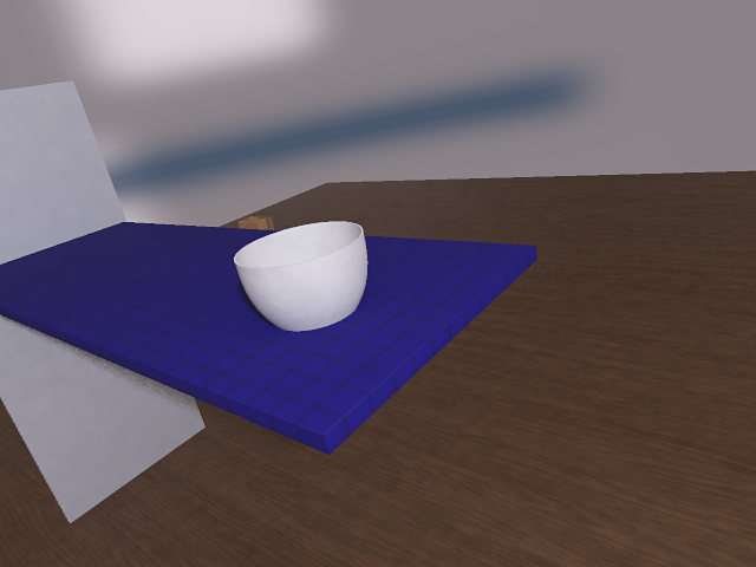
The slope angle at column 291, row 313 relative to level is 71 deg.
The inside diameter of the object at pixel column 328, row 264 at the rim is 19.9 centimeters.
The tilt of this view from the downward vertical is 68 deg.
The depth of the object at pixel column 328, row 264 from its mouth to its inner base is 11.0 centimeters.
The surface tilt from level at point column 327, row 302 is 73 deg.
